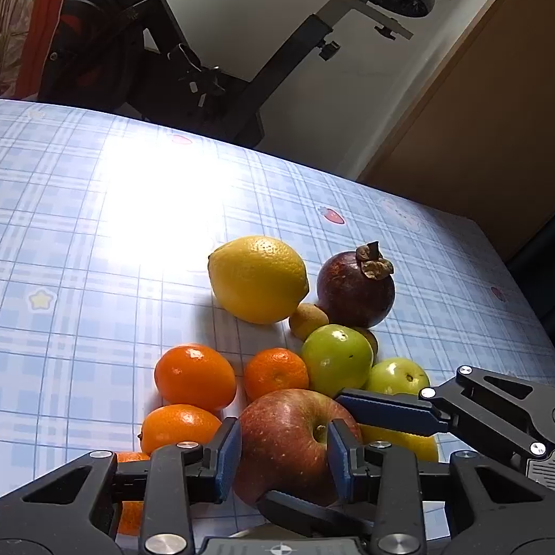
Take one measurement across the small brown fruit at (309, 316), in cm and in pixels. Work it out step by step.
Real span ≈ 2.5 cm
Edges: (290, 330), (321, 309)
Span in pixels = √((321 - 290)² + (330 - 309)²) = 37 px
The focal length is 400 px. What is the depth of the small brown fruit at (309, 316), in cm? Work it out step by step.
Distance from the camera = focal length · real span / span in pixels = 400 · 2.5 / 37 = 27.0 cm
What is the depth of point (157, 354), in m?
0.22
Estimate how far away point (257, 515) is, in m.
0.19
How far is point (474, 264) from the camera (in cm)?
50.3
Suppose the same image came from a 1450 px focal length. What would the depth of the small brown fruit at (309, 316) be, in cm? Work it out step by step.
Distance from the camera = focal length · real span / span in pixels = 1450 · 2.5 / 37 = 98.0 cm
